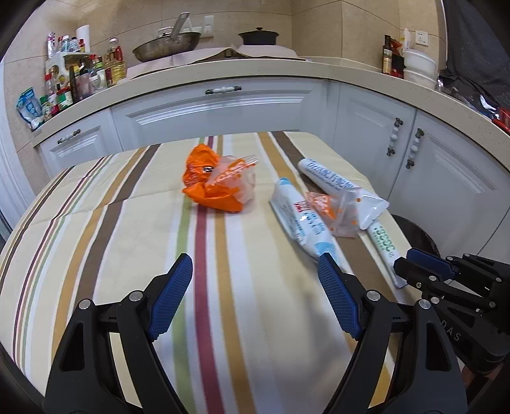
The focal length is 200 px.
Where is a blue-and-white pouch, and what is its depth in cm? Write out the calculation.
Location: (300, 220)
Opposite edges: (296, 241), (322, 219)
Size in pixels = √((322 − 296)² + (241 − 219)²) = 34 px
Physical size ≈ 3.0 cm
Depth = focal length × physical size ÷ size in pixels = 200 × 3.0 ÷ 34 = 17.6 cm
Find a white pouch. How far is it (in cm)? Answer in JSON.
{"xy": [335, 185], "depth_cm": 21.7}
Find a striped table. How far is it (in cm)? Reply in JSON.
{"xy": [127, 223], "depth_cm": 21.0}
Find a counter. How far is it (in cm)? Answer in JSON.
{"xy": [255, 67], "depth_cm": 52.1}
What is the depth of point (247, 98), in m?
0.603
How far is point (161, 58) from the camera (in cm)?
54.9
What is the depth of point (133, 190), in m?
0.267
